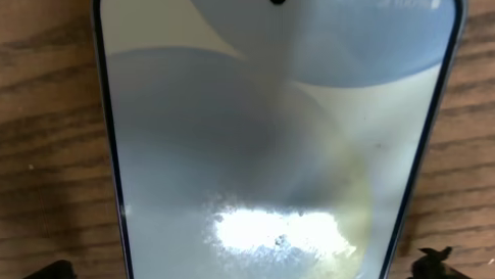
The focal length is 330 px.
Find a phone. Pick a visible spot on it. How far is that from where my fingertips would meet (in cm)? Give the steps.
Where the fingertips would meet: at (231, 278), depth ~ 9.5 cm
Phone: at (273, 75), depth ~ 6.9 cm
Ahead = object depth - fingertip depth = 6.9 - 9.5 = -2.6 cm
Right of the fingertips ~ 0.9 cm
Down from the fingertips ~ -5.2 cm
Distance = sqrt(ahead**2 + right**2 + down**2) = sqrt((-2.6)**2 + 0.9**2 + (-5.2)**2) = 5.9 cm
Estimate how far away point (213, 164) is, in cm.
7.8
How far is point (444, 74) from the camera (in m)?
0.070
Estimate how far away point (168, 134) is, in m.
0.075
